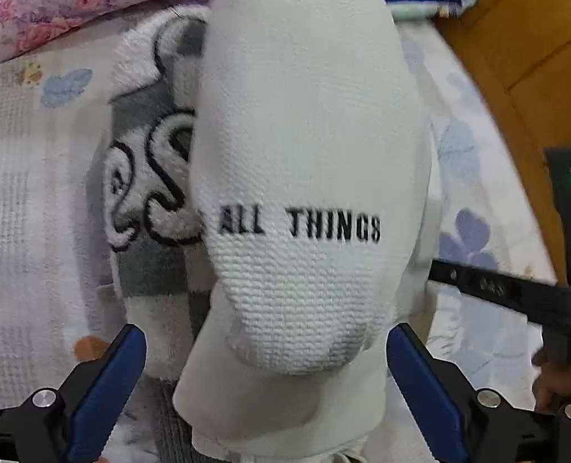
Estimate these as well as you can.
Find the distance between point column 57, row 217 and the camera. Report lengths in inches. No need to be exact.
12 inches, roughly.

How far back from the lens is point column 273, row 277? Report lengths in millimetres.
About 124 millimetres.

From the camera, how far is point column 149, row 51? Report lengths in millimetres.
Looks like 191 millimetres.

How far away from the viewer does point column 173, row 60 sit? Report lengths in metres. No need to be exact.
I'd say 0.19 metres.

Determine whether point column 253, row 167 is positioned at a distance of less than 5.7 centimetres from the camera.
No.

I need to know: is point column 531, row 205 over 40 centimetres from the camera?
Yes.

